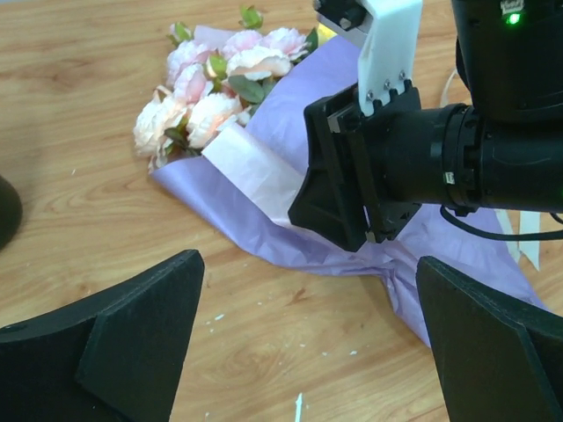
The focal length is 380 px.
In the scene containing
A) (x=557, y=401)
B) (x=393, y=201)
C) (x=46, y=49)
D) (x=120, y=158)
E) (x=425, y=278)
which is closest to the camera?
(x=557, y=401)

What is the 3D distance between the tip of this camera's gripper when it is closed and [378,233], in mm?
99

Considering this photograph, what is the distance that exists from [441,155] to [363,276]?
20.3cm

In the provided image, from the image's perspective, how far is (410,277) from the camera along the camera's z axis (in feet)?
1.169

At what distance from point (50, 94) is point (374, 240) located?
1.364 ft

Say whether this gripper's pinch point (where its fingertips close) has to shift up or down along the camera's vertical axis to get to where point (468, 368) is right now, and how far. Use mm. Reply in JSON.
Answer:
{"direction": "down", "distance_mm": 23}

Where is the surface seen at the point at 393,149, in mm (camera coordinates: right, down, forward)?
(63, -35, 211)

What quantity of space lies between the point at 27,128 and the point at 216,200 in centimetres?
22.9

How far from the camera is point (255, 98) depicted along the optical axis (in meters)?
0.388

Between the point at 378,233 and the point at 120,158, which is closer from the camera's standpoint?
the point at 378,233

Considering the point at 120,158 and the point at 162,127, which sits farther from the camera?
the point at 120,158

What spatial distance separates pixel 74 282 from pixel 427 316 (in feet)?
1.063

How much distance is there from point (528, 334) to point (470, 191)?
0.427 ft

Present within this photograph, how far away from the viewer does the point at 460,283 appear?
10.7 cm

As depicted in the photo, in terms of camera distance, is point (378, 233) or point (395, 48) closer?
point (395, 48)

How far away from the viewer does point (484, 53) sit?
14.2 centimetres

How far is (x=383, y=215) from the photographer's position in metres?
0.225

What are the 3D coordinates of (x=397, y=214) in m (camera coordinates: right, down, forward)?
(0.073, 0.002, 0.235)

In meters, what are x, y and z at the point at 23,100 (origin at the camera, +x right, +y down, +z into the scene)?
(-0.289, -0.124, 0.445)

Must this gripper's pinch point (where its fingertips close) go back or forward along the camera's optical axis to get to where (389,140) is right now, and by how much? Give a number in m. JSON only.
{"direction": "forward", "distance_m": 0.065}

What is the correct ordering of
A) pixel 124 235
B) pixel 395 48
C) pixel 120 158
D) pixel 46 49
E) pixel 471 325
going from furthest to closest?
pixel 46 49 → pixel 120 158 → pixel 124 235 → pixel 395 48 → pixel 471 325

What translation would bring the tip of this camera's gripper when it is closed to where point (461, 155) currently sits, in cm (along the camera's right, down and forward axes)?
(8.0, -4.8, 3.5)

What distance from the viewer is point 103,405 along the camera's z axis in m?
0.084

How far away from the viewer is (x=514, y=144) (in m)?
0.167

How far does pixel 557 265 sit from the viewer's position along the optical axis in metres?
0.391

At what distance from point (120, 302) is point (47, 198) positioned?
1.156 ft

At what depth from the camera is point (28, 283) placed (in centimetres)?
35.0
